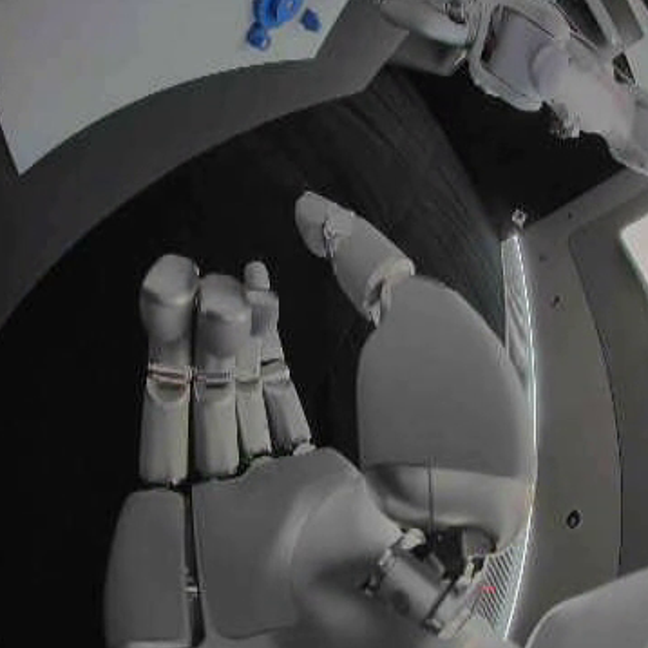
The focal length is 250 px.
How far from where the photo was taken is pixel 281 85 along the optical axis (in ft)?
1.046

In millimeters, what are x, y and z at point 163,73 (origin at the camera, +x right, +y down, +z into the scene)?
(-133, -167, 133)

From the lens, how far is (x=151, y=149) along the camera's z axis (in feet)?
0.652

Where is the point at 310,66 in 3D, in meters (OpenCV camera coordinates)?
(-0.020, -0.355, 0.328)

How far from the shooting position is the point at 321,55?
321 millimetres

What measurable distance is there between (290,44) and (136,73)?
0.208 metres

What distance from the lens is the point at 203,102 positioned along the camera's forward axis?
0.705 ft

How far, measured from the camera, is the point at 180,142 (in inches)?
9.21

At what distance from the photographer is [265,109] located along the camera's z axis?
1.124 feet

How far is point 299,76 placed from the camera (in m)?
0.335

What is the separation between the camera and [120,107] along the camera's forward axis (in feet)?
0.413

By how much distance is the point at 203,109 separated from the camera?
22.5 centimetres

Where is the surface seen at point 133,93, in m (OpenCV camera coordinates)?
(-0.152, -0.147, 0.122)
